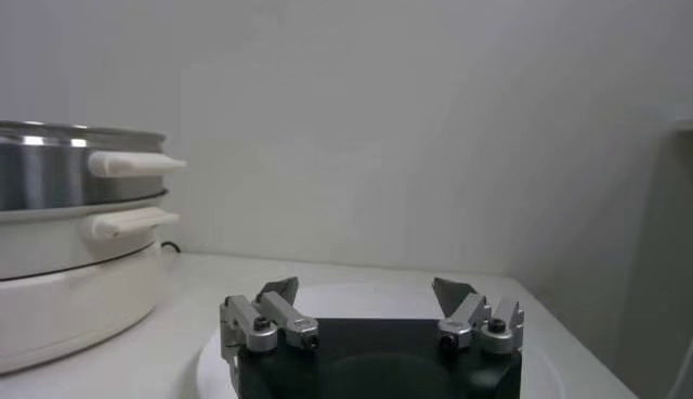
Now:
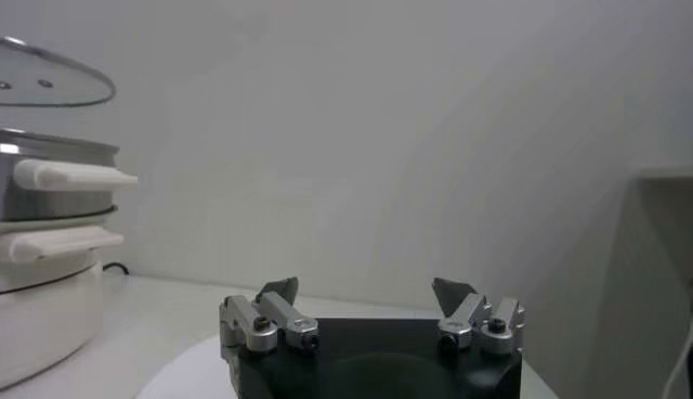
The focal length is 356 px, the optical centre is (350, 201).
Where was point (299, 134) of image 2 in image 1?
[325, 112]
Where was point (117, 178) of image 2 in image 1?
[169, 163]
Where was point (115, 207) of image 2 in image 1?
[166, 190]
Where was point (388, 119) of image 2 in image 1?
[410, 90]
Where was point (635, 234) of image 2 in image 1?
[670, 189]
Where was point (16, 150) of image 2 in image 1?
[84, 143]
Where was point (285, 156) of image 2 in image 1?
[313, 134]
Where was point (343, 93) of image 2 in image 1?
[365, 68]
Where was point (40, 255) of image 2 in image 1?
[115, 232]
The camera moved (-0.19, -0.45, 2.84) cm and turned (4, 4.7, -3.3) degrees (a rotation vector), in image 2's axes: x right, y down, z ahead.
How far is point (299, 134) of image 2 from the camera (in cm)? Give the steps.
In image 1: (325, 112)
Lens distortion: small
Without the rotation = (325, 112) rotated by (-4, -4.7, 3.3) degrees = (300, 135)
Shift in x = 300 - 299 = 1 px, too small to triangulate
Depth: about 60.7 cm
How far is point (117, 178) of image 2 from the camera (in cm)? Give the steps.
In image 1: (169, 163)
Lens distortion: small
Without the rotation = (169, 163) rotated by (-4, -4.7, 3.3) degrees = (134, 175)
Shift in x = 134 - 117 = 17 px
Pixels from centre = 134 - 350 = -216 px
Depth = (focal length * move right - pixels from centre * move ahead) / shift = (356 * (-0.19) - (-216) * 2.84) / 17 = (-67.64 - (-613.44)) / 17 = 545.8 / 17 = 32.1 cm
